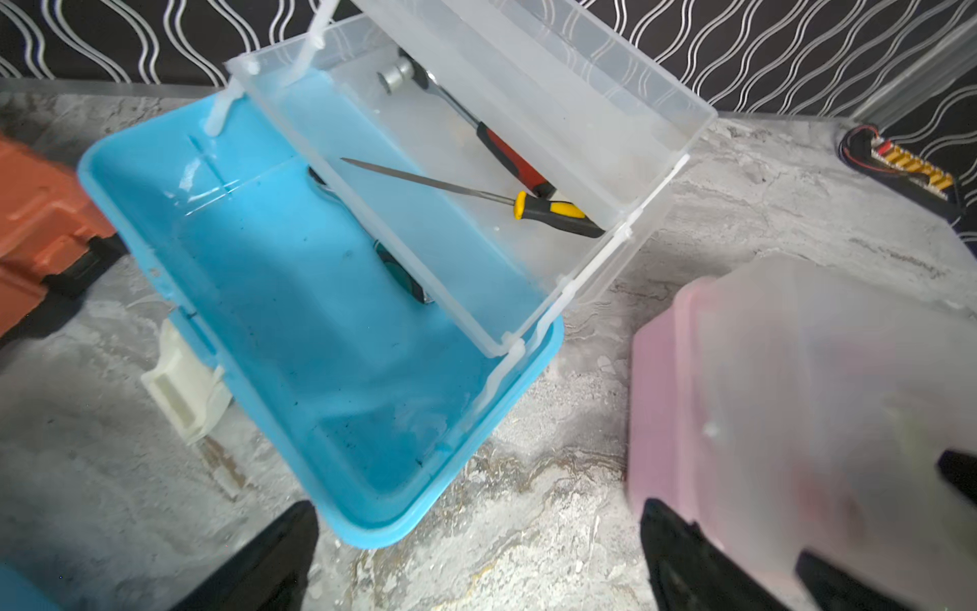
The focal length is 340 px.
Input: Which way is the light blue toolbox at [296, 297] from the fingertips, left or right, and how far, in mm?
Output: left by 137mm
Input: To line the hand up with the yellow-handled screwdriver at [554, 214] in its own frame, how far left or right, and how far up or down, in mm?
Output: right by 46mm / up by 30mm
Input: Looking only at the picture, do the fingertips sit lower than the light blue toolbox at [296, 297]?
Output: yes
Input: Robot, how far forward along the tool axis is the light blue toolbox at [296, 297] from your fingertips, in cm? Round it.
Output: 16cm
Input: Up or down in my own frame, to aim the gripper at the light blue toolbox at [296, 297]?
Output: down
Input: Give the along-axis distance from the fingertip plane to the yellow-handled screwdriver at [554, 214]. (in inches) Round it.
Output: 6in
